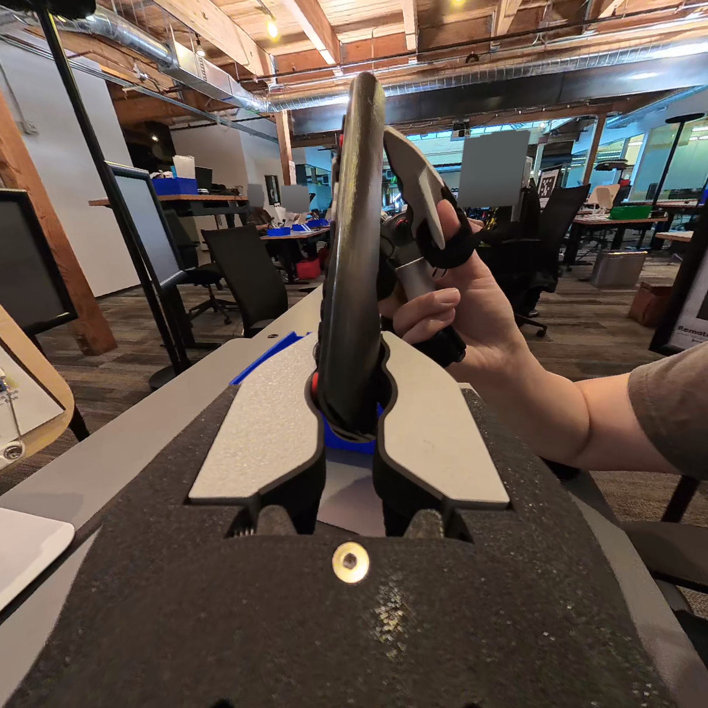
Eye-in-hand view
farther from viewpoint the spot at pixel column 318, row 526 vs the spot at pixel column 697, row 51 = spot at pixel column 697, row 51
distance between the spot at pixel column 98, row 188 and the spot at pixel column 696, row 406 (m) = 6.159
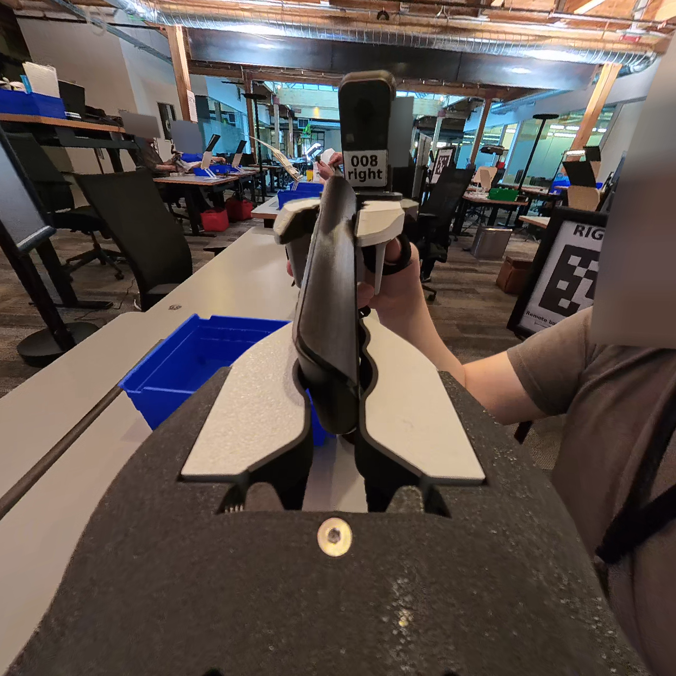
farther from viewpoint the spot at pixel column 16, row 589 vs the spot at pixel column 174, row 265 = spot at pixel column 174, row 265
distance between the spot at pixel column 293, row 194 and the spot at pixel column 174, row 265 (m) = 0.904
